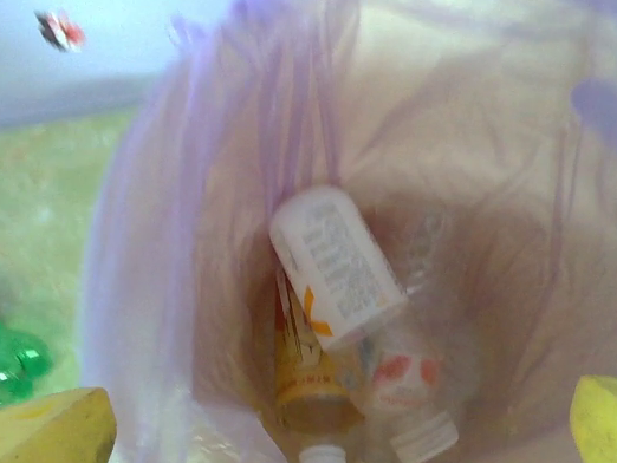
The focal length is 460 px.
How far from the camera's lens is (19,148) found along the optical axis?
20.53 inches

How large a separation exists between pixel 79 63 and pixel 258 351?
0.365m

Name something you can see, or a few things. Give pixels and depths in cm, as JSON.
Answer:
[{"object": "bin", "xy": [495, 176], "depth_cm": 30.8}]

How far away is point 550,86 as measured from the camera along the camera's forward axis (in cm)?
23.5

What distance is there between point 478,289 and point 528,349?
0.218 ft

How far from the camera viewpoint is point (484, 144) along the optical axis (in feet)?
0.960

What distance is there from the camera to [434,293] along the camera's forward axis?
404mm

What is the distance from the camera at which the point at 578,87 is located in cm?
22.5

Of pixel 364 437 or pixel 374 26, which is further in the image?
pixel 364 437

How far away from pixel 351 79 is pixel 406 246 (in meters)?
0.178

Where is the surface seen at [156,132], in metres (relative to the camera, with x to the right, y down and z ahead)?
(-0.053, -0.034, 0.162)

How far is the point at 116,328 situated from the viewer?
13.9 cm

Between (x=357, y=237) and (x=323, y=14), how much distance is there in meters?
0.145

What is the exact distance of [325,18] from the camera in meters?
0.210

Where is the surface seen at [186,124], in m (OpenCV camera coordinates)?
(-0.043, -0.038, 0.165)

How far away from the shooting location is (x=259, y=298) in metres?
0.371

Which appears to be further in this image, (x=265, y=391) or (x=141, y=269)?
(x=265, y=391)

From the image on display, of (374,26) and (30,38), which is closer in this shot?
(374,26)
